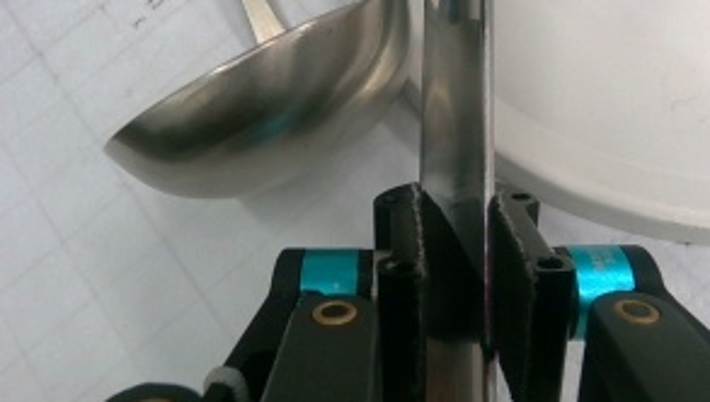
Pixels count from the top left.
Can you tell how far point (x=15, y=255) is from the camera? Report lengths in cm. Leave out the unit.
15.5
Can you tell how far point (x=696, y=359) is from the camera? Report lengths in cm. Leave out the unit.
5.7
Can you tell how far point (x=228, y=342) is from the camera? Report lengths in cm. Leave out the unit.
13.5
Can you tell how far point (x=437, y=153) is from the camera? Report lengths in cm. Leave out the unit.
9.3
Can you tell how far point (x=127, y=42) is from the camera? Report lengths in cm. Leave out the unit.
16.7
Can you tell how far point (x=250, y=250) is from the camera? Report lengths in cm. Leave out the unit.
14.0
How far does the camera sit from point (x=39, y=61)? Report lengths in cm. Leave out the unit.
17.2
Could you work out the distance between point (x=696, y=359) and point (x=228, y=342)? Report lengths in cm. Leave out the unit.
10.6
